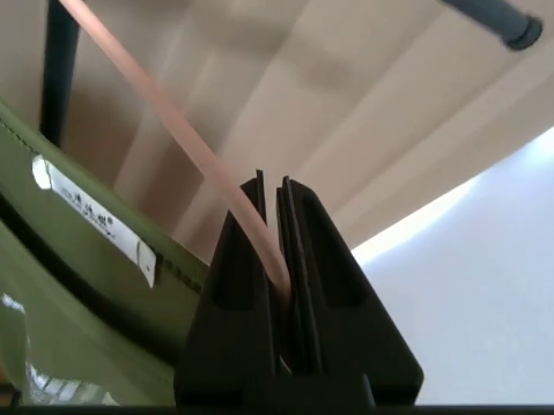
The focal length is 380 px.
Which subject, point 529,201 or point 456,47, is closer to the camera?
point 456,47

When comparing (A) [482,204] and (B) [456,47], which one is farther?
(A) [482,204]

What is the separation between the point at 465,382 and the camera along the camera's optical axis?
0.875 meters

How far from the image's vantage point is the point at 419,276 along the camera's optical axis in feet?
3.185

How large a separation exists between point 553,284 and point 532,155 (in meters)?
0.252

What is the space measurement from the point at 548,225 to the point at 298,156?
49.9 cm

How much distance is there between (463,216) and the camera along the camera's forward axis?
88.5 centimetres

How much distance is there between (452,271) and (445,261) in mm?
26

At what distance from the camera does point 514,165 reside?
0.801m

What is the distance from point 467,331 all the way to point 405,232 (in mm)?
267

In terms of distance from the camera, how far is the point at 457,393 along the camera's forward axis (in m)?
0.888

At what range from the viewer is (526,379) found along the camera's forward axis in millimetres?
781

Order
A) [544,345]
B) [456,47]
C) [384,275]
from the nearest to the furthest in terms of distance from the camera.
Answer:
[456,47], [544,345], [384,275]

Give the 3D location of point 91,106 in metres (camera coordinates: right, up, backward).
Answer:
(-0.274, 0.150, -0.532)

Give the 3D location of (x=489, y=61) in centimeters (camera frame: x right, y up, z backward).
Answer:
(31.7, 21.8, -58.3)

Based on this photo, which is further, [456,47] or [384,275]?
[384,275]

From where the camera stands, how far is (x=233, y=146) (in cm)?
65.7

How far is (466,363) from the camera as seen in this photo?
0.876 m

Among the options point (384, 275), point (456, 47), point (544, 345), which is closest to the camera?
point (456, 47)

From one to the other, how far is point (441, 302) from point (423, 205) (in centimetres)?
23.7

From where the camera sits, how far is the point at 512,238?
0.805 meters

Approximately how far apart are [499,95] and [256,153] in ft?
1.371

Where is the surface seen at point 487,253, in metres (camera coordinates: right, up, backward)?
(0.452, -0.100, -0.843)
